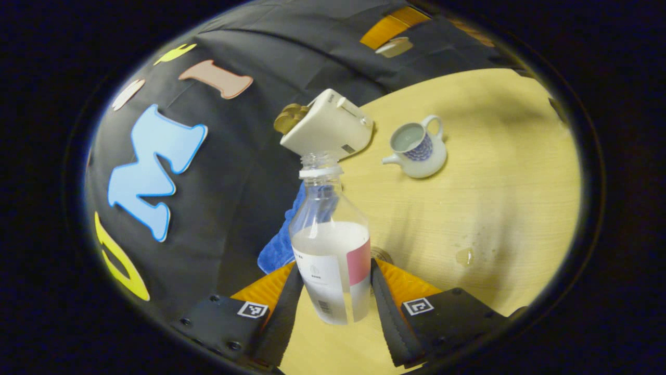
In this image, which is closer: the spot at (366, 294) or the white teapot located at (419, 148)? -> It's the spot at (366, 294).
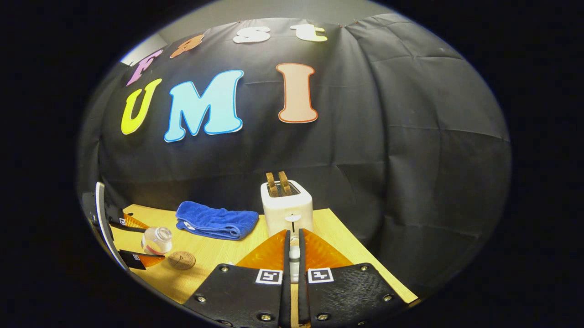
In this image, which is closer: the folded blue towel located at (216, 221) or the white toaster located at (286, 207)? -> It's the white toaster.
